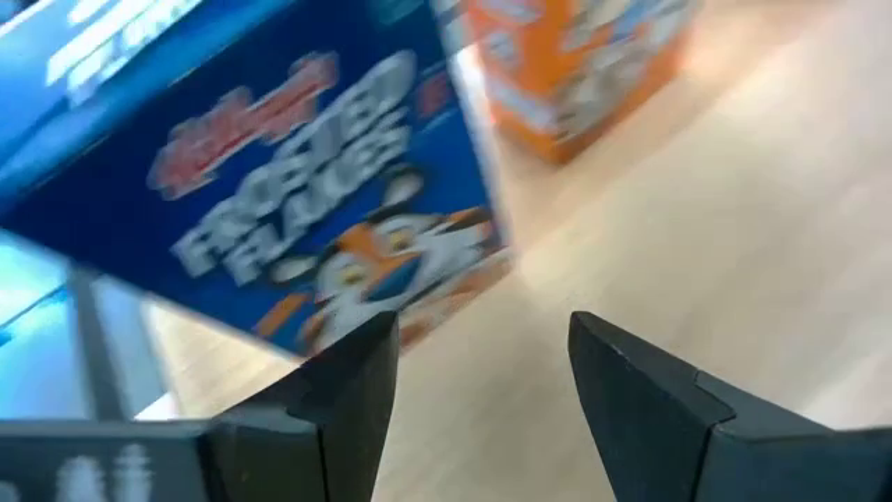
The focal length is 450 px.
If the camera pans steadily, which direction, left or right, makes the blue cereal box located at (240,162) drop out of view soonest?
Right.

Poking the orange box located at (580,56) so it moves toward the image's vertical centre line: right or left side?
Right.

